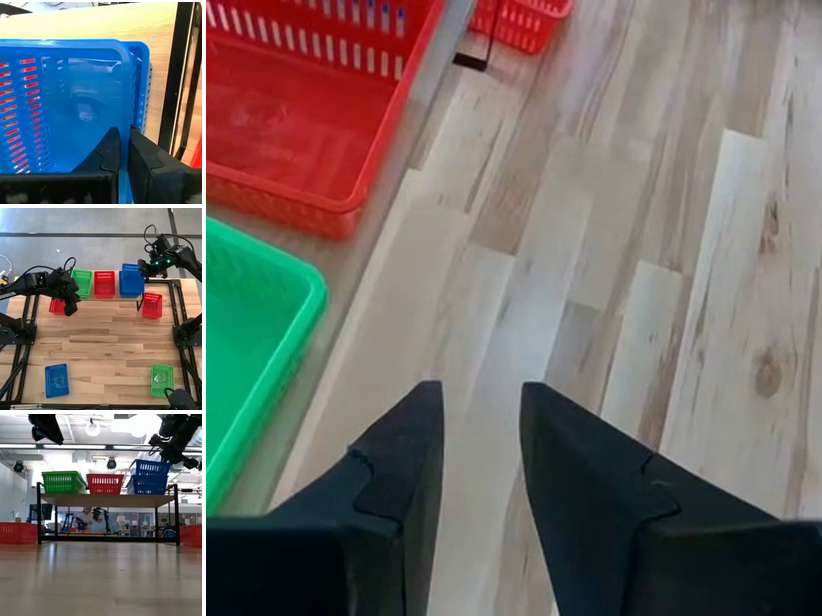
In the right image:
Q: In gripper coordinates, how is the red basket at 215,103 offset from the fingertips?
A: Left: 12.5 cm; up: 6.0 cm; forward: 20.2 cm
